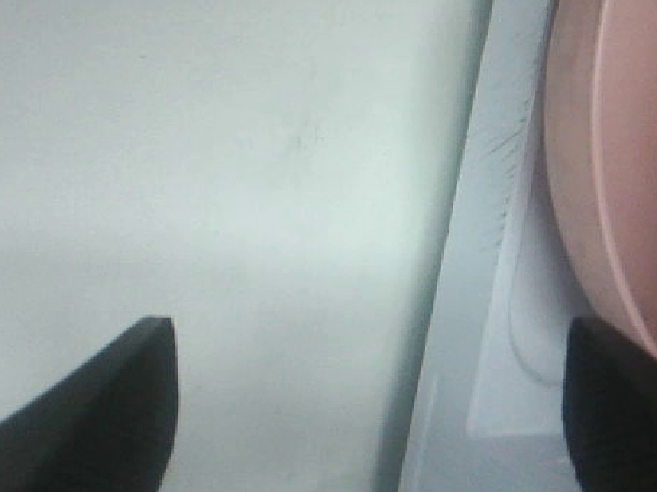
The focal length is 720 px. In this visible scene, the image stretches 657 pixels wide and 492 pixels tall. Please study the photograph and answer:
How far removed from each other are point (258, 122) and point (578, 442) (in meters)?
0.148

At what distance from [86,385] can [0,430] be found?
1.1 cm

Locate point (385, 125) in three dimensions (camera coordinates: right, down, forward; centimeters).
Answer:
(2.0, -4.3, 25.3)

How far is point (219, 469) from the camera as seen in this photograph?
249 millimetres

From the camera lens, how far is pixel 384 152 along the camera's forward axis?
25.5 cm

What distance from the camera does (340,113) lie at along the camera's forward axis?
0.244m

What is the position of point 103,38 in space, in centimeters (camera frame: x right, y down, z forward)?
(-6.3, -5.9, 20.4)

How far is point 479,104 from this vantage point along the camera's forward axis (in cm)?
23.8

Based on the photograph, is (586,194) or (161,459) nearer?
(161,459)

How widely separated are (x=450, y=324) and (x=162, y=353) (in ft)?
0.474

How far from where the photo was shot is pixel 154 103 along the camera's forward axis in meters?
0.214

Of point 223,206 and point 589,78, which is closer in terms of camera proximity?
point 589,78

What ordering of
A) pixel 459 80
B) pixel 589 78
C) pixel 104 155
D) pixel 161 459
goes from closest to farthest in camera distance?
pixel 161 459 → pixel 589 78 → pixel 104 155 → pixel 459 80

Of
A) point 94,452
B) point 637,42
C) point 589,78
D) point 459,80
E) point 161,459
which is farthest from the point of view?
point 459,80

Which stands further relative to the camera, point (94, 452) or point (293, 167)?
point (293, 167)

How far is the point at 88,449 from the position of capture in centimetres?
8.7

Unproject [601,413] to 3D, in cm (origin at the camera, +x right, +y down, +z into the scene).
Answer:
(4.0, 2.4, 10.7)

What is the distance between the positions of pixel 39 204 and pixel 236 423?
96mm

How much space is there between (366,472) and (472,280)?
3.56 inches

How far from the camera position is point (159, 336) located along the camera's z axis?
0.109 m

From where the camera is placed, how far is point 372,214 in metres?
0.257

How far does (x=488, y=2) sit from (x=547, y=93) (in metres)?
0.072

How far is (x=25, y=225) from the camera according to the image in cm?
20.6
